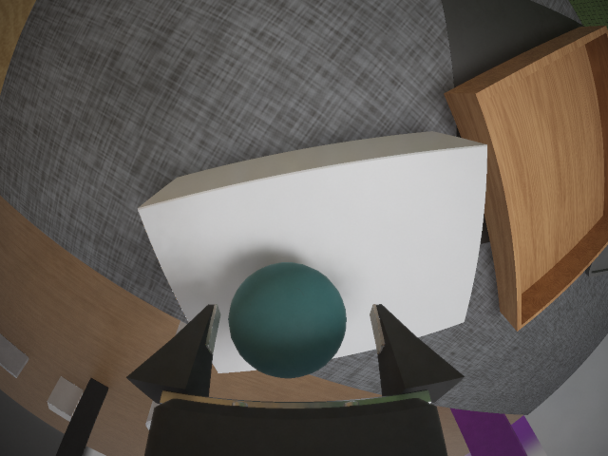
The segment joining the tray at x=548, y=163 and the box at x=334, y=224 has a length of 257 mm.
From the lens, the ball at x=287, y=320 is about 102 mm away.
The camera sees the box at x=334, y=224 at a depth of 142 mm.
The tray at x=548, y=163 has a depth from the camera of 205 mm.
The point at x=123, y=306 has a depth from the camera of 1043 mm.
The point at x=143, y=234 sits 205 mm from the camera.
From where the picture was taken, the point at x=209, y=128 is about 178 mm away.
